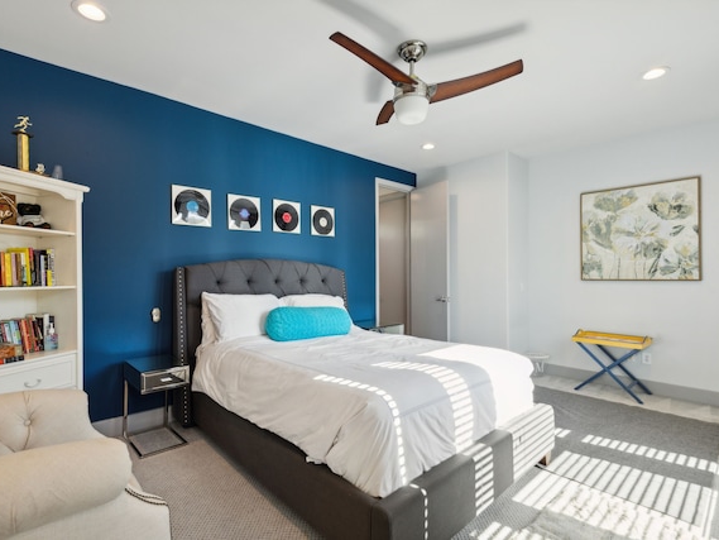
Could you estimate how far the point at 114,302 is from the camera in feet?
8.83

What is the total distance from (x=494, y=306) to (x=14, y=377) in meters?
4.22

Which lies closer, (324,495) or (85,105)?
(324,495)

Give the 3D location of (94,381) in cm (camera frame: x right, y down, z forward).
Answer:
(-191, 80, 259)

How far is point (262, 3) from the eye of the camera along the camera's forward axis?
1.91 m

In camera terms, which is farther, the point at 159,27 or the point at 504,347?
the point at 504,347

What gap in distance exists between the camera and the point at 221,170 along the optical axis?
3302mm

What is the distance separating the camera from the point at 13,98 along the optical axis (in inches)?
90.9

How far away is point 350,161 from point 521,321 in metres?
2.82

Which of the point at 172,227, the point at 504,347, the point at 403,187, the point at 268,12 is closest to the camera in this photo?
the point at 268,12

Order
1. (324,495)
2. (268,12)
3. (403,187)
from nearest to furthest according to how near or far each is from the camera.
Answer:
(324,495)
(268,12)
(403,187)

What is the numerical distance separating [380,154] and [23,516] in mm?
4222

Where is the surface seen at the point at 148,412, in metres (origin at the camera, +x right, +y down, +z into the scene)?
(-1.66, 1.12, 2.85)

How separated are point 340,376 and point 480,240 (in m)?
3.22

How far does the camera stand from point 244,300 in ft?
9.77

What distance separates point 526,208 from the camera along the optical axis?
4.68 metres

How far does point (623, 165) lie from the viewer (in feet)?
13.2

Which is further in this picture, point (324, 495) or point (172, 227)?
point (172, 227)

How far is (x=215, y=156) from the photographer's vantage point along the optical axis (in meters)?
3.26

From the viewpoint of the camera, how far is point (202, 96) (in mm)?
2932

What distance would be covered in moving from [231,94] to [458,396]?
2.72 m

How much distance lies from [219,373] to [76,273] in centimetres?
109

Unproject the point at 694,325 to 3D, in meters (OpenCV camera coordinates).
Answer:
(3.20, 0.53, 3.64)
